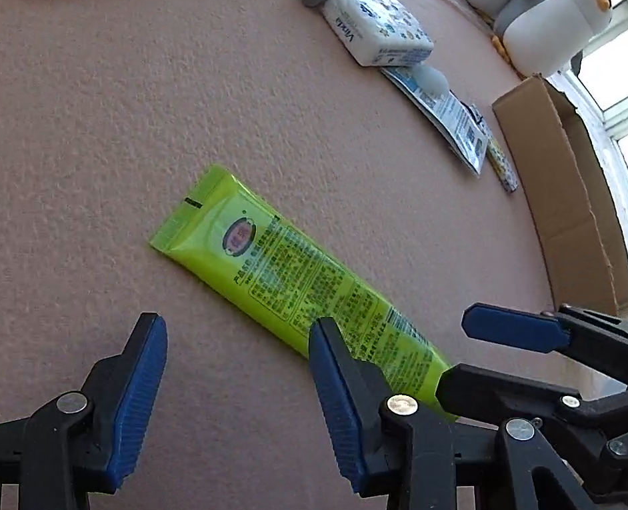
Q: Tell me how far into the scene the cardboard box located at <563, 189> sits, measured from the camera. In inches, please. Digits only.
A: 12.9
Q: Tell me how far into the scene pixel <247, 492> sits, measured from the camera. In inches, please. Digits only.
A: 5.1
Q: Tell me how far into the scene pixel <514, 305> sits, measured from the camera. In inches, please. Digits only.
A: 11.2
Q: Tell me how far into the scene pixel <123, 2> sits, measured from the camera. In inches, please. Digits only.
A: 6.0
